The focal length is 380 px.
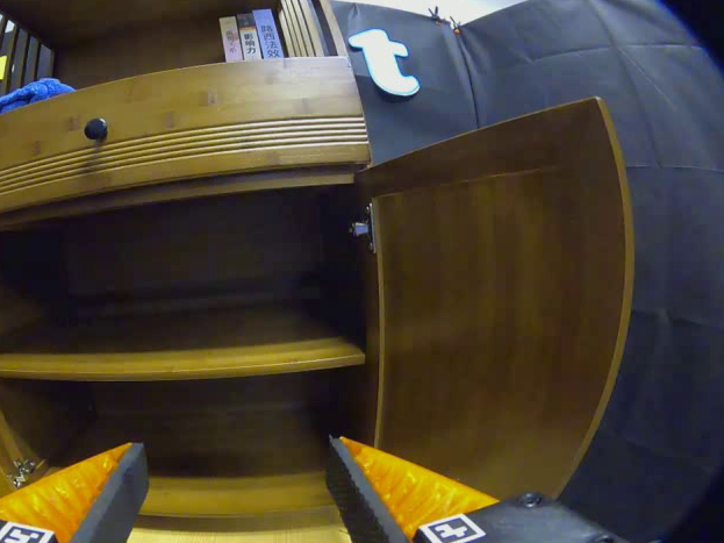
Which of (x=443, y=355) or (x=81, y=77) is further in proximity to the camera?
(x=81, y=77)

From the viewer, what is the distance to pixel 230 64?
1.110 ft

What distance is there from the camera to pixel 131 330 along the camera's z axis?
51.1 centimetres

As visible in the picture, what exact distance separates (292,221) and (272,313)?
229 millimetres

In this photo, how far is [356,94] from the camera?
380 millimetres

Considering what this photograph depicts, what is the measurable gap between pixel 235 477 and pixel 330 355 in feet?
1.137

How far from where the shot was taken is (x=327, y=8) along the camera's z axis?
0.376 meters

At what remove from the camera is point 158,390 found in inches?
27.18

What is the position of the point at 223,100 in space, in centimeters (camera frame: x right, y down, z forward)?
(-13.1, -20.9, 33.7)

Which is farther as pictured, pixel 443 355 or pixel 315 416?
pixel 315 416

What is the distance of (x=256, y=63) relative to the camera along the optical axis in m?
0.347

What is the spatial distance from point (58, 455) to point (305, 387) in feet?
1.818

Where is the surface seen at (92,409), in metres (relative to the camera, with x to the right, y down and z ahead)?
(-0.586, 0.372, 0.623)

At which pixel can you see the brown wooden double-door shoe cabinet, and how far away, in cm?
(145, 143), 31.4 cm

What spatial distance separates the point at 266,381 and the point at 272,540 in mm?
395

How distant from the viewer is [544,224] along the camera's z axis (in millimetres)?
183

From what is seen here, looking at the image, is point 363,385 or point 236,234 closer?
point 363,385

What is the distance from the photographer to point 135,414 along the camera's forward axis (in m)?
0.673
